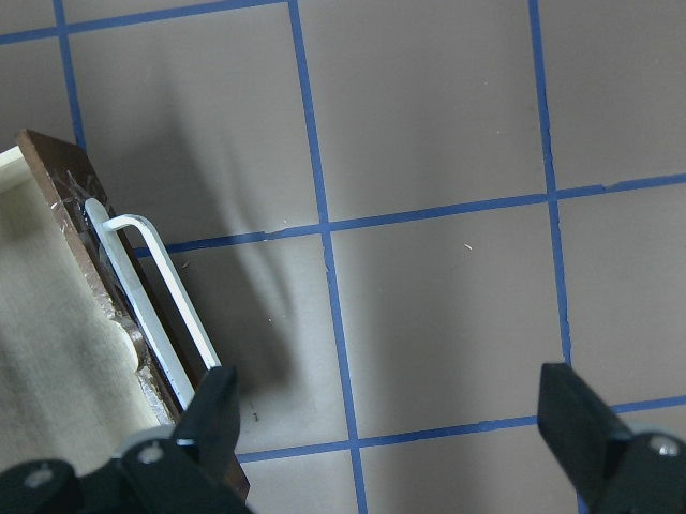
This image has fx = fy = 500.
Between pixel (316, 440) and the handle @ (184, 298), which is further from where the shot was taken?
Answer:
pixel (316, 440)
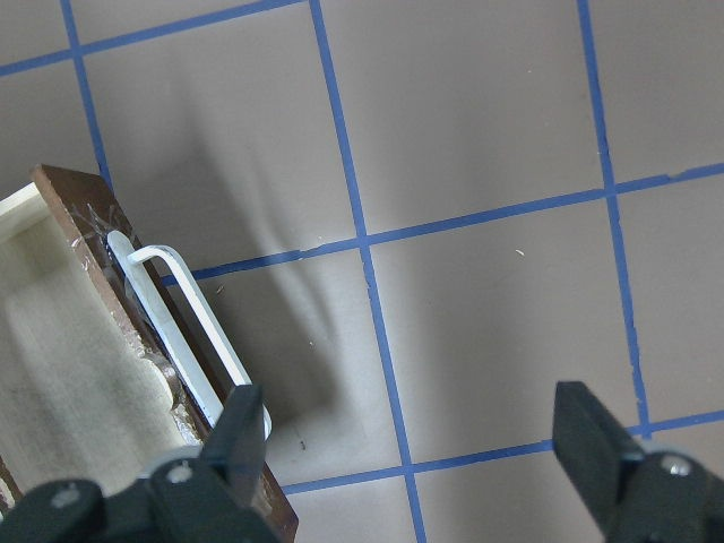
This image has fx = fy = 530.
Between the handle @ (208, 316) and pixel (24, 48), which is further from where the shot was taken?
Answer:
pixel (24, 48)
